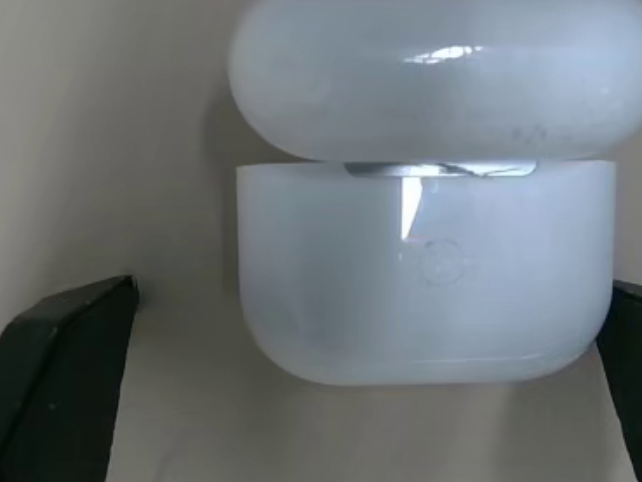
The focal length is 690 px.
The image puts the white case at column 423, row 263 at a depth of 8.1 centimeters.
The 3D distance between the white case at column 423, row 263 and the point at column 49, row 58 comes to 6.1 centimeters.
Seen from the camera, the point at column 49, row 58 lies at a depth of 9.7 centimeters.
